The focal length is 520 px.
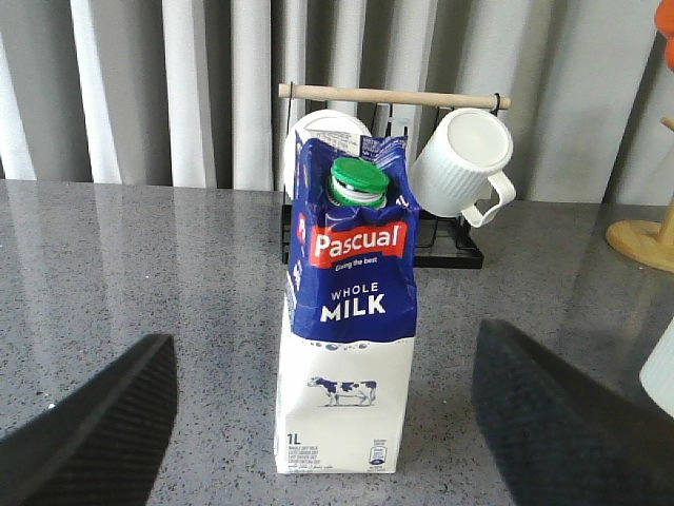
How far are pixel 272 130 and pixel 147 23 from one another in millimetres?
204

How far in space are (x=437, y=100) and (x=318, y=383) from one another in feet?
1.193

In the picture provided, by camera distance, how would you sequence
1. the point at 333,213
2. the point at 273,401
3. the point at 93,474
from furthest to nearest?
the point at 273,401, the point at 333,213, the point at 93,474

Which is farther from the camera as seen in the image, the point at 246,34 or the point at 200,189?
the point at 200,189

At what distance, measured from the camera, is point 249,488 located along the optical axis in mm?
313

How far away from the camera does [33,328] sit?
0.430m

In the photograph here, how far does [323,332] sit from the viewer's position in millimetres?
266

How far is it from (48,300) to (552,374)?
48.3cm

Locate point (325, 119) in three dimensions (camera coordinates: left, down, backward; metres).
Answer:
(0.011, -0.103, -0.484)

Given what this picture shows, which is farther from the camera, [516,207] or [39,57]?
[516,207]

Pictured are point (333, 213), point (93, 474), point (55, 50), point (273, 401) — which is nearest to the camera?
point (93, 474)

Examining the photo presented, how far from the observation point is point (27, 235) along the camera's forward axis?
0.569 m

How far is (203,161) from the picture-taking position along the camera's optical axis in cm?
72.0

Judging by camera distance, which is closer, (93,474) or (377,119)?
(93,474)

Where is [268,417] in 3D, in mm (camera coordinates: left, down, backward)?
(49, 132, -363)

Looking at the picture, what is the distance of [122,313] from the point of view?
457mm

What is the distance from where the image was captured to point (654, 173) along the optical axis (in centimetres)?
78.1

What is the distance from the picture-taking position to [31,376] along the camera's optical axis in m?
0.381

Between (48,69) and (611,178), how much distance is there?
2.654 ft

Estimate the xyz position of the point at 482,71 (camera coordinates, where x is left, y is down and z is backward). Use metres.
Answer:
(-0.194, -0.211, -0.692)

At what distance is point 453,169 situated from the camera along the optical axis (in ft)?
1.637

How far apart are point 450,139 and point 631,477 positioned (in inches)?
17.91

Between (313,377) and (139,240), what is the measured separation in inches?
14.42
